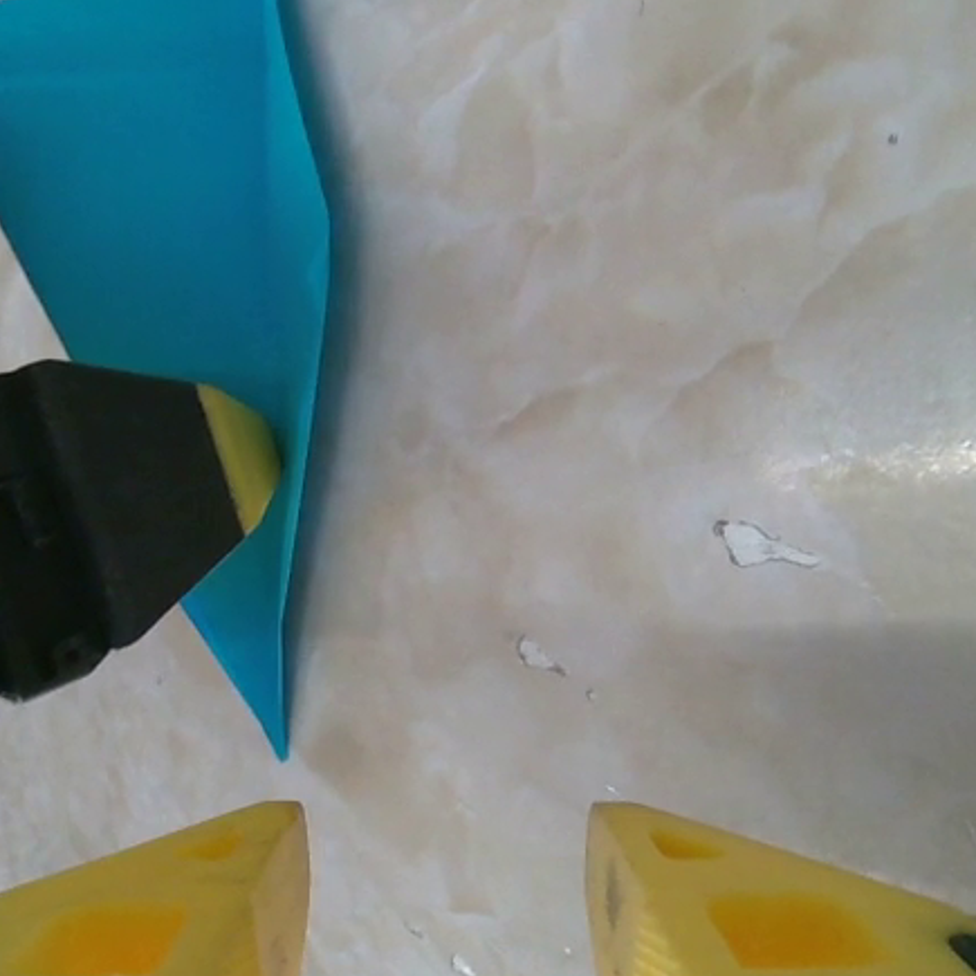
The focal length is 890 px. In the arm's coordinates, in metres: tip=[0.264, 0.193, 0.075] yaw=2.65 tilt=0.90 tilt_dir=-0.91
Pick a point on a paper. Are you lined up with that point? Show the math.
Paper: at (120, 99)
Where the gripper would land if it went straight down: (769, 700)
Error right in the image ≈ -0.163 m
Error up in the image ≈ 0.122 m
Image right, in the arm's axes = (cos(yaw), sin(yaw)) = (cos(2.65), sin(2.65)) = (-0.882, 0.472)
Image up, in the arm's axes = (-sin(yaw), cos(yaw)) = (-0.472, -0.882)
Move = error right × image right + error up × image up = -0.163 × (-0.882, 0.472) + 0.122 × (-0.472, -0.882) = (0.086, -0.185) m
Target = tip + move = (0.264, 0.193) + (0.086, -0.185) = (0.350, 0.008) m
Distance to move = √(0.086² + (-0.185)²) = 0.204 m
Lined up (within 0.02 m)? 0.204 ≥ 0.02, so no
